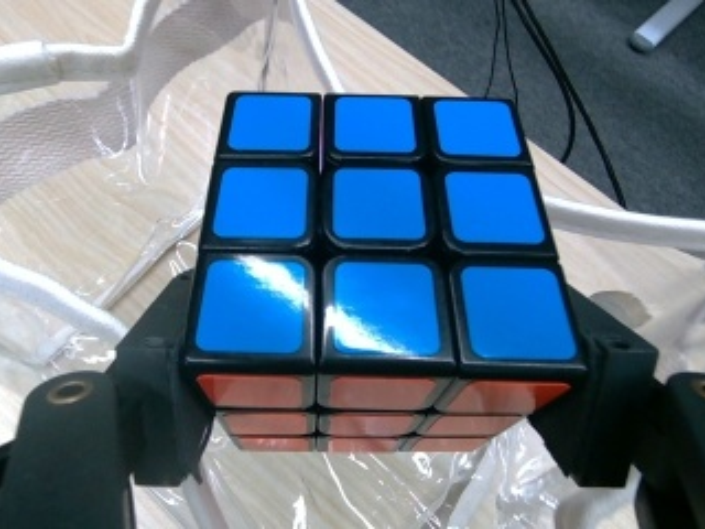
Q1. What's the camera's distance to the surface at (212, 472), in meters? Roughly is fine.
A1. Looks like 0.26 meters.

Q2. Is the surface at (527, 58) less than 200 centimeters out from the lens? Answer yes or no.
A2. yes

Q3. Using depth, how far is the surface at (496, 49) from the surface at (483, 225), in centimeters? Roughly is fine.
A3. Looks like 142 centimeters.

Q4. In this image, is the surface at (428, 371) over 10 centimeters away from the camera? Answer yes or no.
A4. no

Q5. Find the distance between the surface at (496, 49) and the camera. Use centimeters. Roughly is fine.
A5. That's 132 centimeters.

